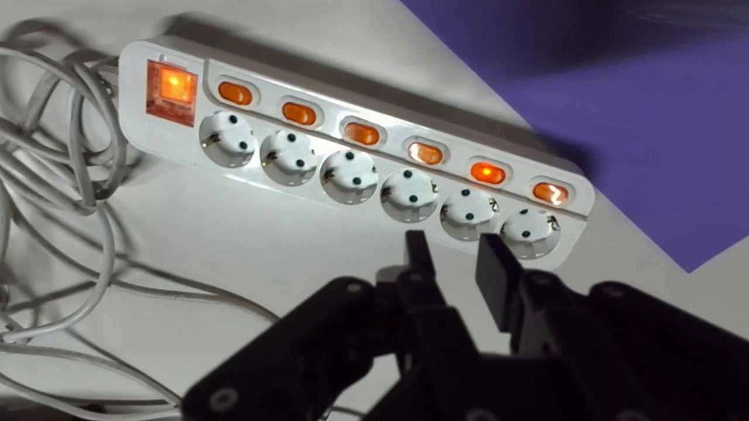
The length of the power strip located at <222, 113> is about 31.5 centimeters.
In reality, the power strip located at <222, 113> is 7.8 centimeters wide.
